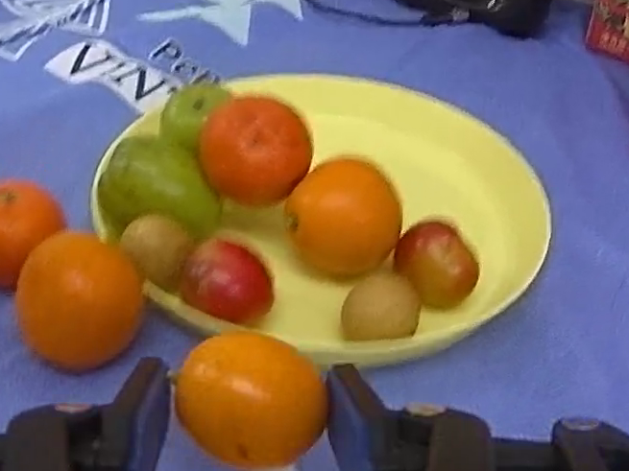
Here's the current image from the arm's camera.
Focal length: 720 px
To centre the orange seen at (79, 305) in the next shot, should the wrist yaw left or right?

Left

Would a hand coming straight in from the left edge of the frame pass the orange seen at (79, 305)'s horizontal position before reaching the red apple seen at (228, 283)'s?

Yes

